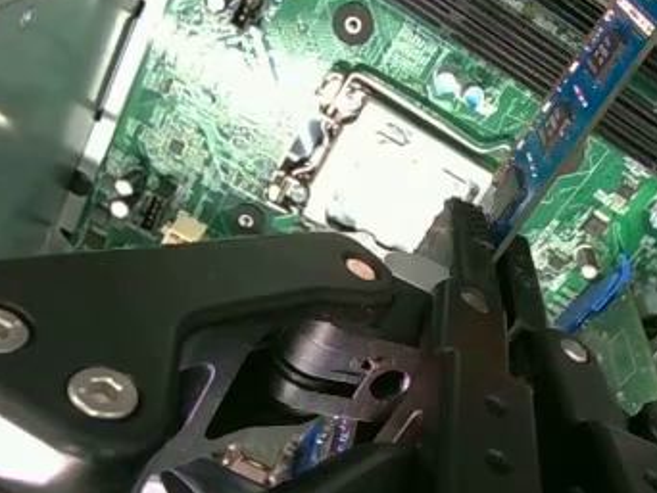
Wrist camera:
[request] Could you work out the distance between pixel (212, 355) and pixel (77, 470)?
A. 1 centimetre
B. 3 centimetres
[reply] B. 3 centimetres
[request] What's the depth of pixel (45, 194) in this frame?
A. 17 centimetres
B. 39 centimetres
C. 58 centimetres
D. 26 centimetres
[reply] D. 26 centimetres
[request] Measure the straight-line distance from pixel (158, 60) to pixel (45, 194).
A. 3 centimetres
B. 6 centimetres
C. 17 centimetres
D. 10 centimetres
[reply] B. 6 centimetres
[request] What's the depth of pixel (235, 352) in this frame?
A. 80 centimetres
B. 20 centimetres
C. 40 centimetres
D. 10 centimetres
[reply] D. 10 centimetres
